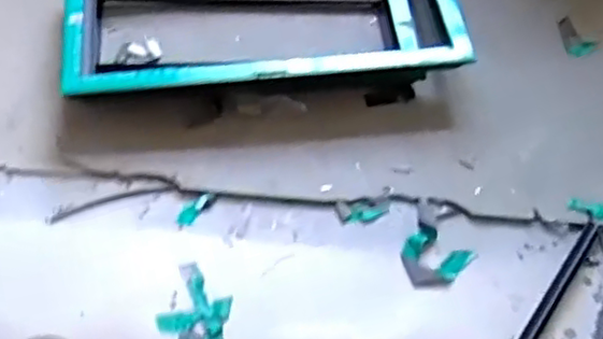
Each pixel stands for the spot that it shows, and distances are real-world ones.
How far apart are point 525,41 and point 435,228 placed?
2.269 ft

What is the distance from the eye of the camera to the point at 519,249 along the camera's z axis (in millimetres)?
1650

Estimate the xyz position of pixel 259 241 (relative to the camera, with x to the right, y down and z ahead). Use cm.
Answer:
(-9.8, 16.5, 158.0)

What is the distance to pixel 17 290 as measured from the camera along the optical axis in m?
1.453

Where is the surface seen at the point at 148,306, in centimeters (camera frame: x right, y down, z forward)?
(-32.6, 29.1, 144.7)

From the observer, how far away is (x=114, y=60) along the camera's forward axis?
1.794m

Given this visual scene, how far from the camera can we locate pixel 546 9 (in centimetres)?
199.0

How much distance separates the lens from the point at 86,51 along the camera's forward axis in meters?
1.670

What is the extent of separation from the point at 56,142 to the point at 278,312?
0.670 m

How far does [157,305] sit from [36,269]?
290 millimetres

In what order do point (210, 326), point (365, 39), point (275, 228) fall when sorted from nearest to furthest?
point (210, 326), point (275, 228), point (365, 39)

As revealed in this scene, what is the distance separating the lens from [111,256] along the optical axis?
4.954 ft

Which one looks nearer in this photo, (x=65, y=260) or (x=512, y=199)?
(x=65, y=260)

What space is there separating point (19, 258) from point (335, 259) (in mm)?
711

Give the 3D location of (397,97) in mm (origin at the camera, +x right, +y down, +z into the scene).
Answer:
(240, -184, 1781)

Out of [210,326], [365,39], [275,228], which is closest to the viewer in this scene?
[210,326]

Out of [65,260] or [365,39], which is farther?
[365,39]

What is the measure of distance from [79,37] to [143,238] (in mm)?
530

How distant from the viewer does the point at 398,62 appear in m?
1.777

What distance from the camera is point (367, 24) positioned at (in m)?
1.938

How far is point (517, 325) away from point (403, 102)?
1.970 ft

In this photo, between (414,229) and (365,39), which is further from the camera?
(365,39)

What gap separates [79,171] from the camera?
5.261 ft
